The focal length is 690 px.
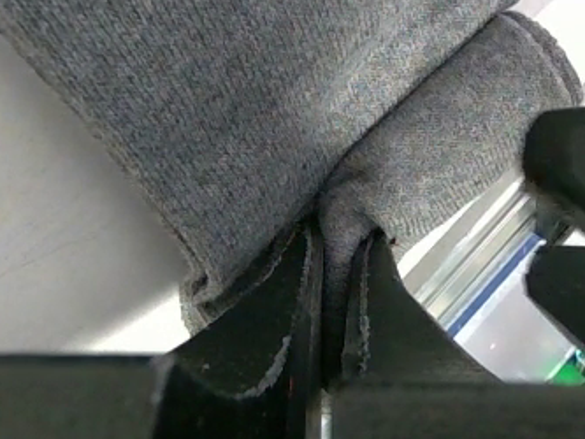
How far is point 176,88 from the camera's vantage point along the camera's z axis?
0.084 metres

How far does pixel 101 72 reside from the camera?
2.98 inches

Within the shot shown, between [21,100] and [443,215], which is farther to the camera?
[443,215]

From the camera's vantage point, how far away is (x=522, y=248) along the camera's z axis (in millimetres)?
298

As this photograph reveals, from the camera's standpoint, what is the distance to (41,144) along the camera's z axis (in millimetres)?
98

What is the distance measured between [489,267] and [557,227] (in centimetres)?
4.1

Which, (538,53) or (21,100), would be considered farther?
(538,53)

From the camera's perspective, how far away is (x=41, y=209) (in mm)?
105

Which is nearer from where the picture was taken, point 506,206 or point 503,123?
point 503,123

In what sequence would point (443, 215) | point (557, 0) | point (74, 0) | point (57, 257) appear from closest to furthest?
1. point (74, 0)
2. point (57, 257)
3. point (443, 215)
4. point (557, 0)

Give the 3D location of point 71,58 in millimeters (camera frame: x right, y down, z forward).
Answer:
(-22, -17, 72)

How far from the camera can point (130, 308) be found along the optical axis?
0.136 metres

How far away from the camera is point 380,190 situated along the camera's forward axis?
0.129 metres

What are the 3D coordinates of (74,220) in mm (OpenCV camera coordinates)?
(-33, 0, 111)

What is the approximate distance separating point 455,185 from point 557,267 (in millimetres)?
44

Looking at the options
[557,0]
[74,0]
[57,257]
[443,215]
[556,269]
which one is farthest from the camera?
[557,0]

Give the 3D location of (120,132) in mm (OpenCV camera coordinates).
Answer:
(-20, -10, 83)

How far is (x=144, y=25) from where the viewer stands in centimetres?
7.5

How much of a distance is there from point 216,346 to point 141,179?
23 millimetres

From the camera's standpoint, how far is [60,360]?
0.036 metres

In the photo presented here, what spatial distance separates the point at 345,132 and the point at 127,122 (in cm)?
5.2

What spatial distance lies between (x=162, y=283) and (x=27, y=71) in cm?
5.8

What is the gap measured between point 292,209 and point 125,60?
5.2 centimetres
